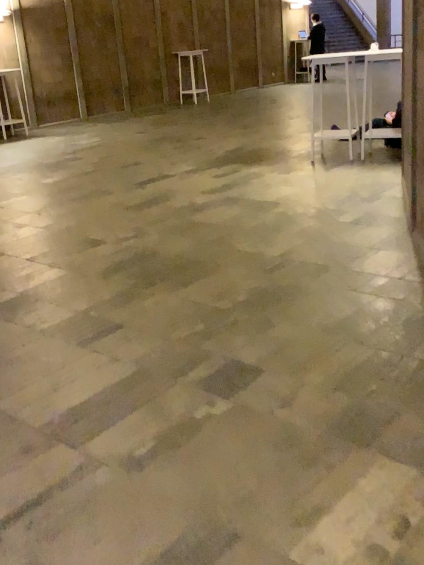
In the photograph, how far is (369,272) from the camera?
4.25 metres

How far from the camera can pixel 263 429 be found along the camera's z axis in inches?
108

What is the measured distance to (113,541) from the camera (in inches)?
88.1

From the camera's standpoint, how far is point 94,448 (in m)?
2.72

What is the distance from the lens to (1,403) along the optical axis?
3119 millimetres

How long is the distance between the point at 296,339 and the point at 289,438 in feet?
2.85

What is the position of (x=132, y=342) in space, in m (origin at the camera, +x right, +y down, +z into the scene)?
(-0.41, 0.31, 3.60)

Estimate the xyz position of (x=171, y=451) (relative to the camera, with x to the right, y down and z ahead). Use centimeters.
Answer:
(-16, 64, 266)

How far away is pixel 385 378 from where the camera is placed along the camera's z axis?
3036 mm

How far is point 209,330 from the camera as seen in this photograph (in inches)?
145

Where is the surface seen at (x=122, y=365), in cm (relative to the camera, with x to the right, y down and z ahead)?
(-43, 40, 337)

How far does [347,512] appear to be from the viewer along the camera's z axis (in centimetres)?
226

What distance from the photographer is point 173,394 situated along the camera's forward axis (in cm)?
307
